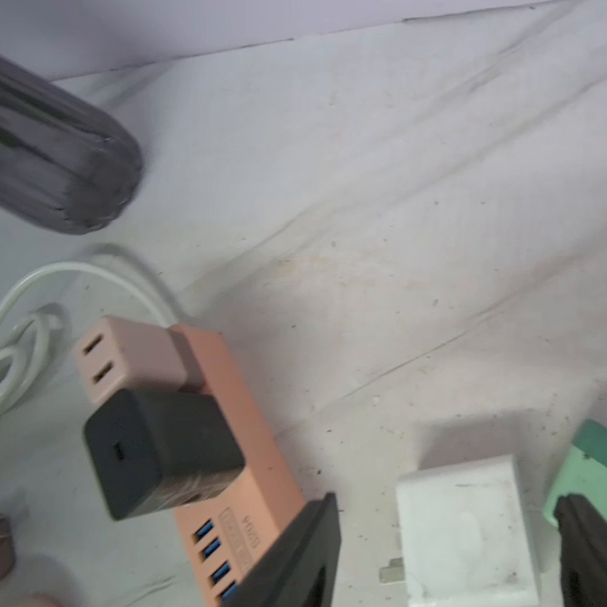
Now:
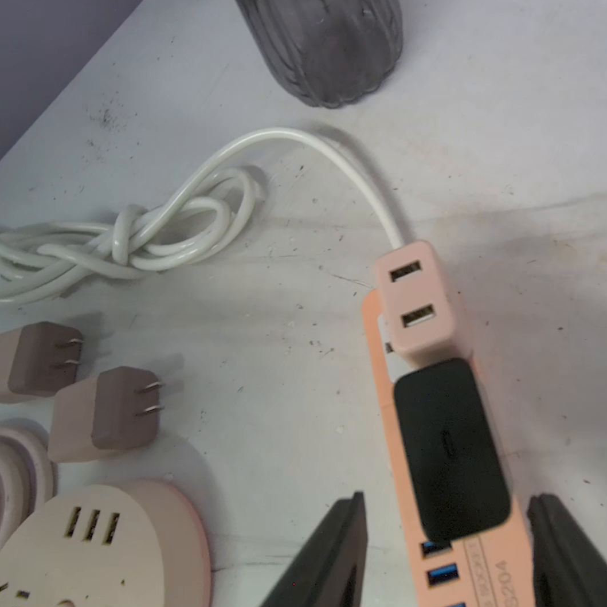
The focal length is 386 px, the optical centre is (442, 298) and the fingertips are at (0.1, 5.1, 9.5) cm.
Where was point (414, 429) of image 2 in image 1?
[98, 453]
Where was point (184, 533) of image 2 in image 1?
out of view
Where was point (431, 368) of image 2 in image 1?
[104, 405]
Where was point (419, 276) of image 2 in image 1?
[102, 344]
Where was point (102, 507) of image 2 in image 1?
out of view
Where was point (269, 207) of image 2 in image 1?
[68, 331]
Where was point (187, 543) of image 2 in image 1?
out of view
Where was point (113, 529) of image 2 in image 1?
out of view
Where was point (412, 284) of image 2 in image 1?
[98, 352]
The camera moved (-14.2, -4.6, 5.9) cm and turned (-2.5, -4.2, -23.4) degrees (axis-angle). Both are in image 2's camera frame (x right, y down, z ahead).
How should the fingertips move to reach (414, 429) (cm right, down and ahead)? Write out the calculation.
In image 1: (98, 453)
Lens distortion: small
With the camera's turn undone = (98, 453) rotated by (2.5, 4.2, 23.4) degrees = (121, 293)
Shift in x = 121 - 414 = -293 px
Pixels from centre = 121 - 442 = -321 px
Depth = (focal length × move right - pixels from centre × move ahead) / shift = (386 × (-14.2) - (-321) × 5.9) / (-293) = (-5481.2 - (-1893.9)) / (-293) = -3587.3 / (-293) = 12.2 cm
Right of the camera ≈ -0.9 cm
Down from the camera ≈ 3.9 cm
Offset = (right, down, depth) - fingertips = (-0.9, 3.9, 12.2) - (0.1, 5.1, 9.5) = (-1.0, -1.2, 2.7) cm
Between the fingers? no
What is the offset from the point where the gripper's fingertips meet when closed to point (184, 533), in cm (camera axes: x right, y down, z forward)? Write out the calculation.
In image 1: out of view, so can't triangulate
Depth by eye ≈ 19.6 cm
Right of the camera ≈ -13.1 cm
Down from the camera ≈ 11.1 cm
Offset = (right, down, depth) - fingertips = (-13.1, 11.1, 19.6) - (0.1, 5.1, 9.5) = (-13.2, 6.0, 10.1) cm
Between the fingers? no
